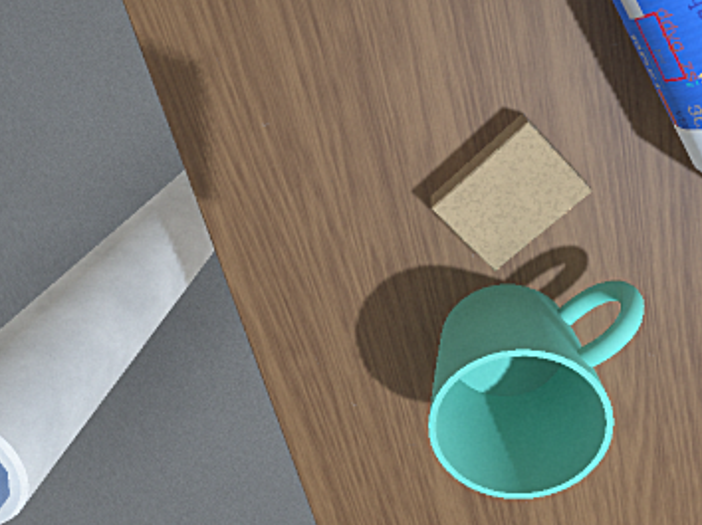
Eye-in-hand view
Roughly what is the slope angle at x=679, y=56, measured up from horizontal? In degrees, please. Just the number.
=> 51
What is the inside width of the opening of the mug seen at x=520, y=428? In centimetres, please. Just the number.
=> 7.6
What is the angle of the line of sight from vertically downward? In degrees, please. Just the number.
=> 26
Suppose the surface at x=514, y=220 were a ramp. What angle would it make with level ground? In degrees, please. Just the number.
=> 0
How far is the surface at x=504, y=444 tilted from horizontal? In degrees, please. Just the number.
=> 85
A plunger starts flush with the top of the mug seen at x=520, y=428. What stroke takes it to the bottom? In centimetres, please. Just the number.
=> 6.9
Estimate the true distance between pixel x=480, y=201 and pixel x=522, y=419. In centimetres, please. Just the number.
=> 12.5
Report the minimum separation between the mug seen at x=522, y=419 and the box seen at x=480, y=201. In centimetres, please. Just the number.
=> 1.6
